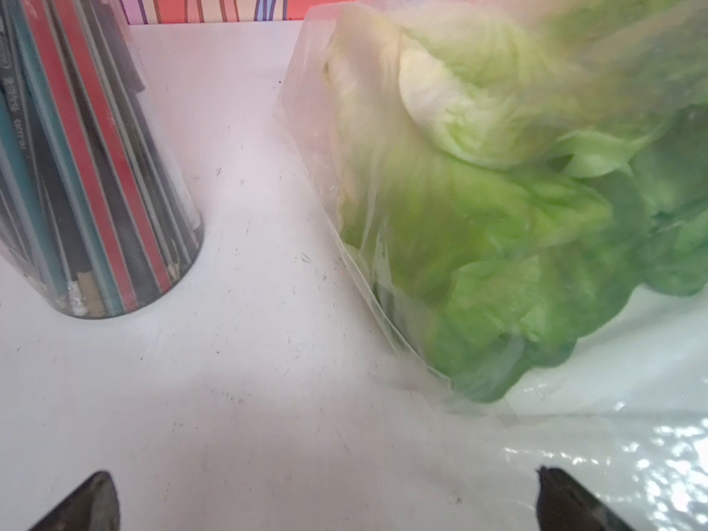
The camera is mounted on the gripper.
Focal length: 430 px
the surface at (419, 413) z distance from camera (cm): 17
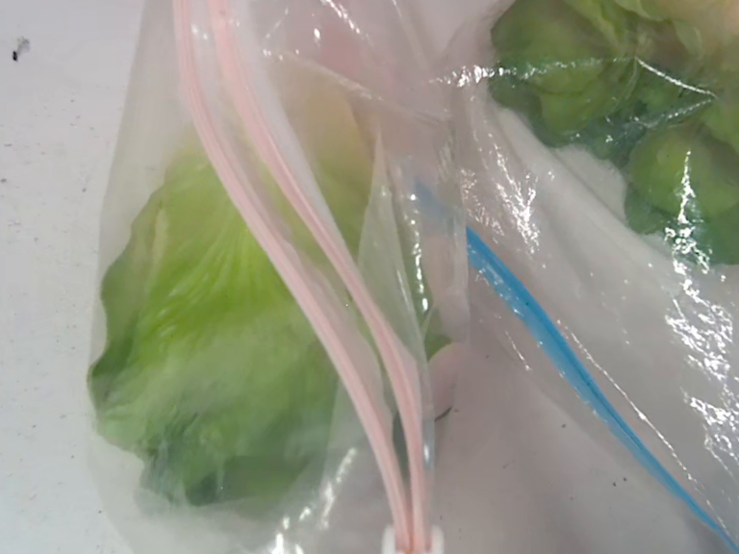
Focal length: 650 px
the surface at (75, 91) z distance from camera (cm): 31
